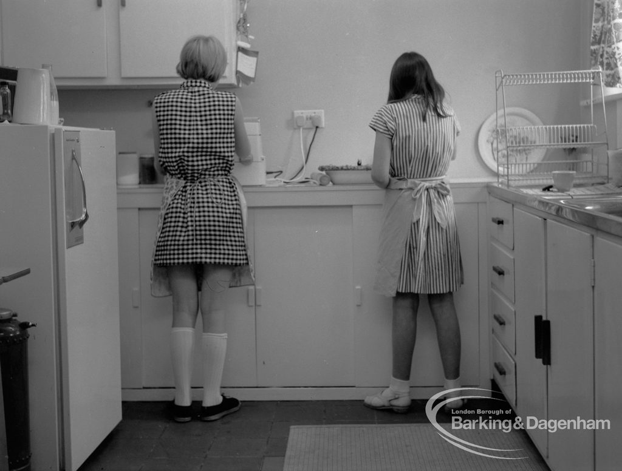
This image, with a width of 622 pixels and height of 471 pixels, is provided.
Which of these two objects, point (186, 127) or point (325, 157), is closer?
point (186, 127)

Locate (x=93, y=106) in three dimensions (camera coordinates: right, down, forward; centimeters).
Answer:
(-101, -60, 368)

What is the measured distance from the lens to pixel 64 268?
2.30 metres

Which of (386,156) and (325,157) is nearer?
(386,156)

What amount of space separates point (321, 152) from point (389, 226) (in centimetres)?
80

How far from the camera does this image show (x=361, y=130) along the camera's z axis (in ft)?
11.9

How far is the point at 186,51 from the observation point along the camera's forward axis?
287 cm

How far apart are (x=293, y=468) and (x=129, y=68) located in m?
1.79

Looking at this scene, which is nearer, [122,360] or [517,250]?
[517,250]

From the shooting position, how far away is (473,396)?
3193mm

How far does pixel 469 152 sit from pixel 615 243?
202 cm

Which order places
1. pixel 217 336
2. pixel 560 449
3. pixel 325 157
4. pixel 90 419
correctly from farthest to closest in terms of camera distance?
pixel 325 157
pixel 217 336
pixel 90 419
pixel 560 449

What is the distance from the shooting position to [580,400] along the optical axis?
1.90 meters

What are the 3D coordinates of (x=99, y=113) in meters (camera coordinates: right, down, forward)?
(-0.98, -0.56, 3.68)

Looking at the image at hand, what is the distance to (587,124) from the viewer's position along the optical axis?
10.5 ft

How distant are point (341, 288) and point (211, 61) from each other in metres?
1.02

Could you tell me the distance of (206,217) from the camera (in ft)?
9.39

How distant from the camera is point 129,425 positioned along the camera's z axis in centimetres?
296

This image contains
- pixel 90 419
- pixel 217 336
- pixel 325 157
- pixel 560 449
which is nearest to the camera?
pixel 560 449

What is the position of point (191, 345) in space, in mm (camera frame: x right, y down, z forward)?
(-448, 414, 2988)

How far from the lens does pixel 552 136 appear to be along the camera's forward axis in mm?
3506

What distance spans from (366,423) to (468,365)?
0.53 meters

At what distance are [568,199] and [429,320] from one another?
1010 mm
